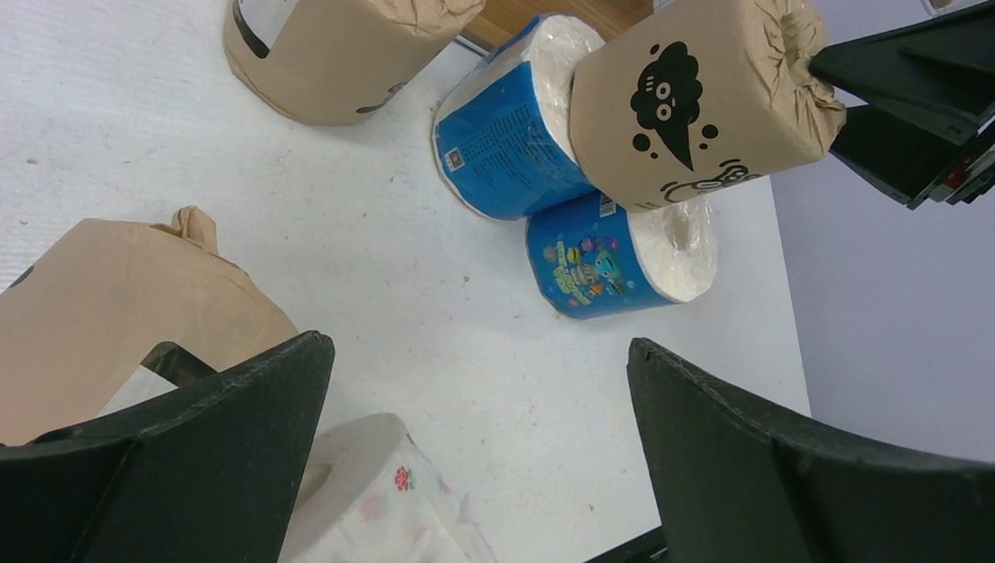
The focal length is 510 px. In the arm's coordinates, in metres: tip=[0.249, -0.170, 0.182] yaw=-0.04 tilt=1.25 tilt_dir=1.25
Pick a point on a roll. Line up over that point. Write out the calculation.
Roll: at (506, 158)
Spot straight below the gripper: (286, 378)
Gap right in the image ≈ 0.098 m
Gap up in the image ≈ 0.141 m
Image right, in the arm's axes = (cos(yaw), sin(yaw)) = (cos(-0.04), sin(-0.04)) = (0.999, -0.040)
Image up, in the arm's axes = (-sin(yaw), cos(yaw)) = (0.040, 0.999)
Move = gap right × image right + gap up × image up = 0.098 × (0.999, -0.040) + 0.141 × (0.040, 0.999) = (0.104, 0.137) m
Target = tip + move = (0.249, -0.170) + (0.104, 0.137) = (0.353, -0.033) m
Distance to move = √(0.104² + 0.137²) = 0.172 m
Already lined up (within 0.02 m)? 0.172 ≥ 0.02, so no
